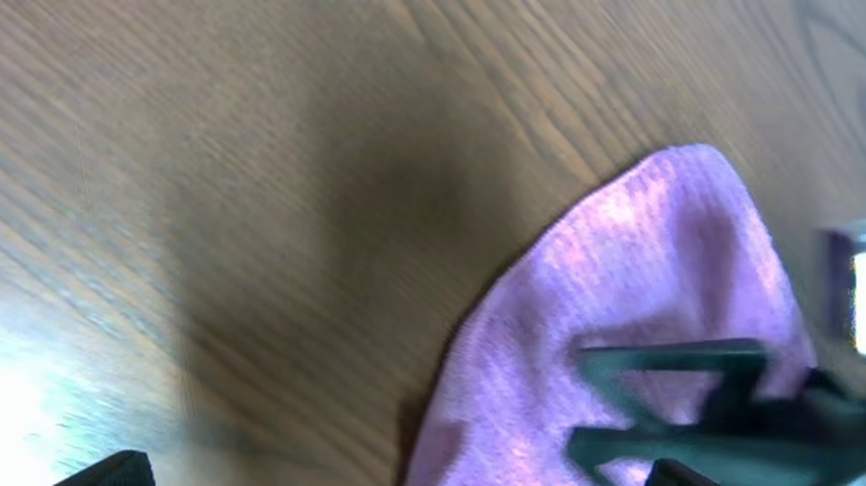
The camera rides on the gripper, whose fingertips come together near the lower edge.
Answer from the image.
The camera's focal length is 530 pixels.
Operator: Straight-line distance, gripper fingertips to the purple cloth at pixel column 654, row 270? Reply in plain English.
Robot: About 25.2 centimeters.
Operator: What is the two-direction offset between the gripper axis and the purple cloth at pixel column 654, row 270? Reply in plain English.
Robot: The gripper should go 14.5 centimeters to the right and 4.6 centimeters down.
